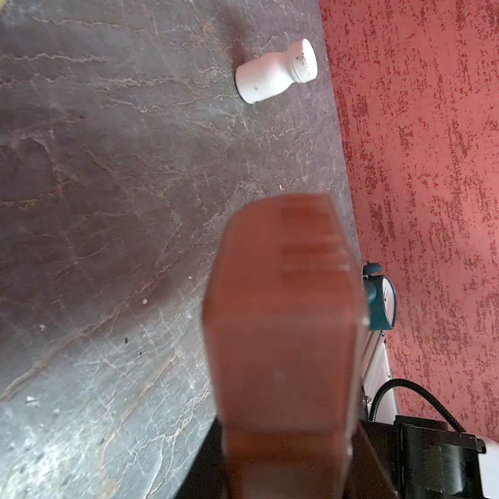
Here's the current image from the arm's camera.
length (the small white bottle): 7.7 cm
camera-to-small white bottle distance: 28.8 cm
